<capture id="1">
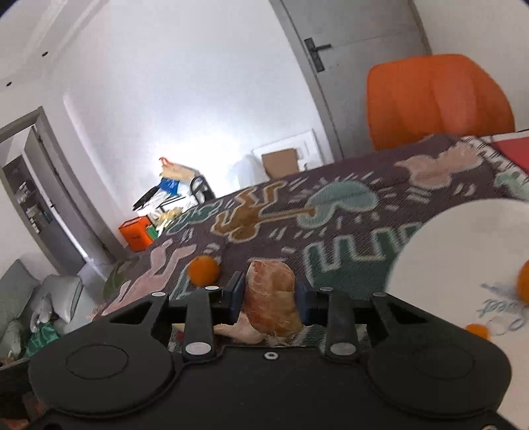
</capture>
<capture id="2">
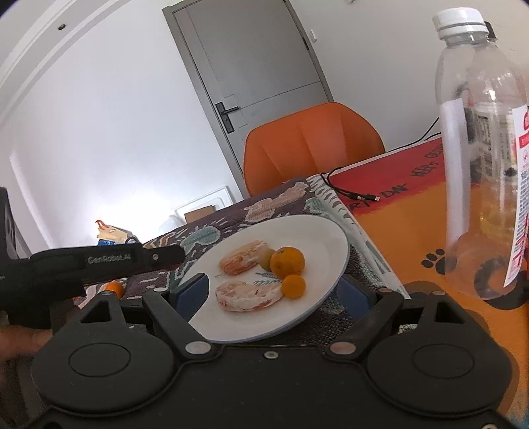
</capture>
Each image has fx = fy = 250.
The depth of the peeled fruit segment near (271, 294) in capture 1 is 12 centimetres.
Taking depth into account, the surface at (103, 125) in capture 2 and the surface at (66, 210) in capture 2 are 93 centimetres apart.
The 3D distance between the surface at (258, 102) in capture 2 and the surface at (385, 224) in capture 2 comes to 155 centimetres.
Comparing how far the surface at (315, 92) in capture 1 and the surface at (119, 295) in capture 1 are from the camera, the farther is the surface at (315, 92) in capture 1.
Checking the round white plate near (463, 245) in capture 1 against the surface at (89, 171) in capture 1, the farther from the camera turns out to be the surface at (89, 171) in capture 1.
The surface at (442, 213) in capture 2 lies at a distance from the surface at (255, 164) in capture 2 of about 61 centimetres.
